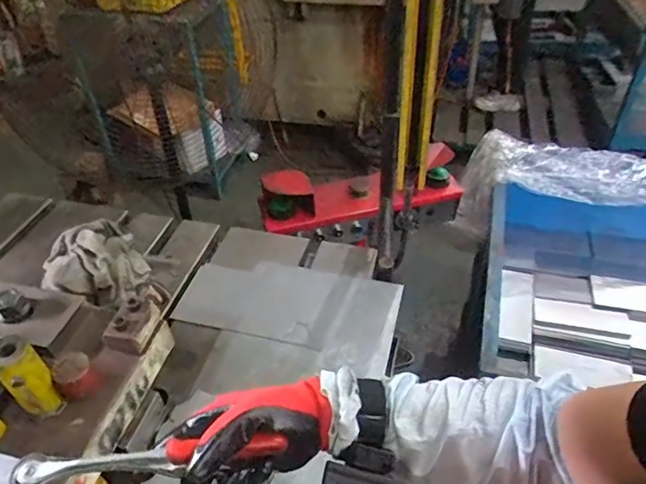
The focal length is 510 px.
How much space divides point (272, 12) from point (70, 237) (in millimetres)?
1960

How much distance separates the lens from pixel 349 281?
2.840 ft

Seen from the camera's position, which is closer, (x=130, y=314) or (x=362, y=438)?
(x=362, y=438)

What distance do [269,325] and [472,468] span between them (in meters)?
0.43

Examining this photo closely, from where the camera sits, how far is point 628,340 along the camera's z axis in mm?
1493

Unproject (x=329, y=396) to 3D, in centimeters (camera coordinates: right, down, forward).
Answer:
(0.5, 12.5, 41.1)

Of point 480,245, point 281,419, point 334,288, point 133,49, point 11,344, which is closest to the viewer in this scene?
point 281,419

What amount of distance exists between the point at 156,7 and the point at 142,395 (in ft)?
6.67

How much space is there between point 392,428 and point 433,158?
1.17 m

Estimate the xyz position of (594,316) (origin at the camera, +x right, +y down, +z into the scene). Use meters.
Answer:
(0.832, 0.227, 1.557)

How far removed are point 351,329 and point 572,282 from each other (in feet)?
3.88

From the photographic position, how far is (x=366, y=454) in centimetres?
40.0

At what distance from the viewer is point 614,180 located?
64.26 inches

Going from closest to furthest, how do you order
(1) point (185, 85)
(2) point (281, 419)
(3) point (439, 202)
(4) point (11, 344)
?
(2) point (281, 419), (4) point (11, 344), (3) point (439, 202), (1) point (185, 85)

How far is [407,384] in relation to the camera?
0.44 m

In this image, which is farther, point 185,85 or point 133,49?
point 185,85

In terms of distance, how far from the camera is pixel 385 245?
3.068ft

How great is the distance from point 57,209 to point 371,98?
82.61 inches

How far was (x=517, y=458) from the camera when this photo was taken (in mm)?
397

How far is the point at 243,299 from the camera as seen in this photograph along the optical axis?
820 mm

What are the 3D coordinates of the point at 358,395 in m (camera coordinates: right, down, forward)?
(0.029, 0.127, 0.419)

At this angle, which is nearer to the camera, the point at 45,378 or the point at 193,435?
the point at 193,435

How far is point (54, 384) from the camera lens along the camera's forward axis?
54.9 centimetres
